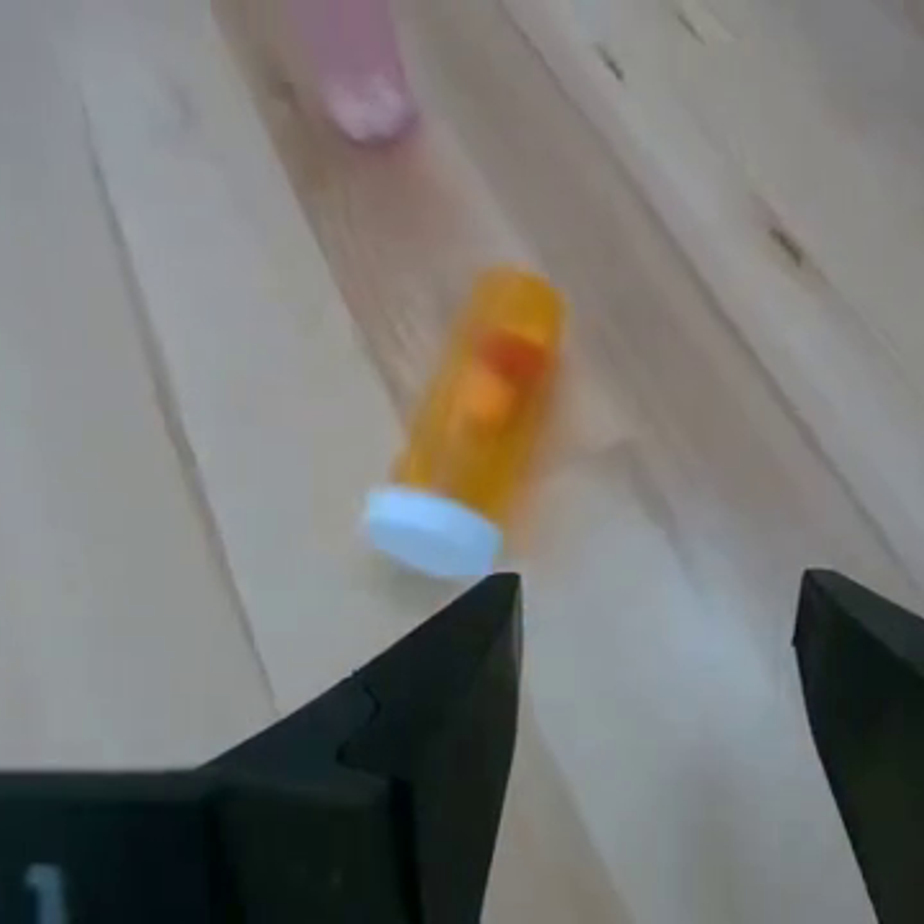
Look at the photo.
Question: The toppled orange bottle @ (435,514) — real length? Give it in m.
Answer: ~0.066 metres.

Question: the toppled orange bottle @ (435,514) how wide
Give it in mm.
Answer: ~23 millimetres.

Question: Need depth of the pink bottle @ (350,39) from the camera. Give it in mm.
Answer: ~190 millimetres.

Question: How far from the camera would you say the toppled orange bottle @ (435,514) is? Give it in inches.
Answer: ~5.9 inches.

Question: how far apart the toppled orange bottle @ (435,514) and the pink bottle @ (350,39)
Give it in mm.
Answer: ~117 millimetres.

